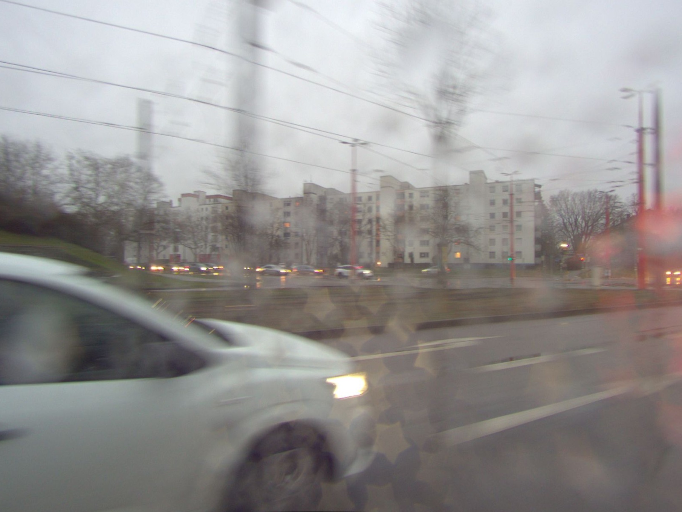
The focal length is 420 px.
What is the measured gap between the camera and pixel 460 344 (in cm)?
763

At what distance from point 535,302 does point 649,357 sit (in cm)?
654

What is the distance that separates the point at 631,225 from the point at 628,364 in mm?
26548

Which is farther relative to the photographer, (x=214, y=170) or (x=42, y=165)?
(x=42, y=165)

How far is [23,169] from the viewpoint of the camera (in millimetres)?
58881

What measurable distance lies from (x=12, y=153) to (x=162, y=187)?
119ft

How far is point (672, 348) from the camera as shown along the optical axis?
8.19 meters

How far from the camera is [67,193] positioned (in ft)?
217

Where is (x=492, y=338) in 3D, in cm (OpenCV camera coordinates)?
(289, 151, 821)

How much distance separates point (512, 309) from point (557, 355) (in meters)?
4.86

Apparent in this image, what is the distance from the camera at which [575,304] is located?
13.3 metres

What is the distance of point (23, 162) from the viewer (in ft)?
190

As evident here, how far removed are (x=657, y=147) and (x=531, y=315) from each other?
11.9 meters

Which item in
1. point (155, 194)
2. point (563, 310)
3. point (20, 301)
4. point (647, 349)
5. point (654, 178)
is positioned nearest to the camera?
point (20, 301)

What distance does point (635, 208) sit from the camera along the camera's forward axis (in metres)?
28.2

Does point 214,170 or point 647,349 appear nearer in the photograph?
point 647,349

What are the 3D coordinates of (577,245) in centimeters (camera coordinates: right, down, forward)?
(3420, -151, 6290)

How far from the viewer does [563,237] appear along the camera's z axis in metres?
32.9

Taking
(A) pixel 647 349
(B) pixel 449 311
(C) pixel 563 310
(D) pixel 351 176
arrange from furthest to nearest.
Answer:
(D) pixel 351 176
(C) pixel 563 310
(B) pixel 449 311
(A) pixel 647 349

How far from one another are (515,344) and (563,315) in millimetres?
5227

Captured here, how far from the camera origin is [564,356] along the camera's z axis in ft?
22.6

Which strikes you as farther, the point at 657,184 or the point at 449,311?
the point at 657,184

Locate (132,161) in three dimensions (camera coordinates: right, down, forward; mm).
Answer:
(-21883, -9492, 42867)
